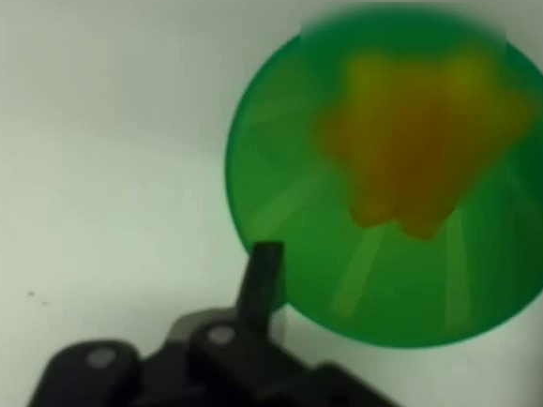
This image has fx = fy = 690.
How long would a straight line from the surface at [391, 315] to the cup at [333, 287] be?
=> The surface at [391, 315] and the cup at [333, 287] sit about 1.8 centimeters from each other.
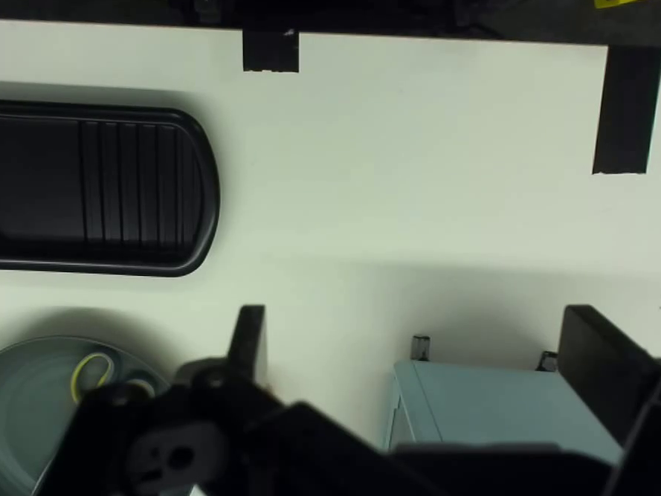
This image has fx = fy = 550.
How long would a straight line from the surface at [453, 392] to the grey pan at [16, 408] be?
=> The surface at [453, 392] and the grey pan at [16, 408] sit about 44.5 centimeters from each other.
